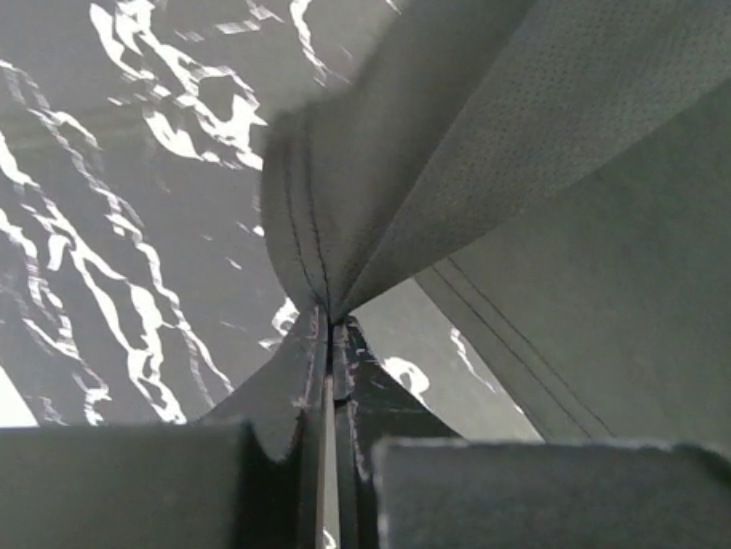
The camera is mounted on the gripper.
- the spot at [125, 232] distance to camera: 299 millimetres
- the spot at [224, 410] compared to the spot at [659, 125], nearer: the spot at [224, 410]
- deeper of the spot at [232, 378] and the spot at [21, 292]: the spot at [21, 292]
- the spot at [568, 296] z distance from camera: 218 millimetres
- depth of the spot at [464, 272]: 231 millimetres
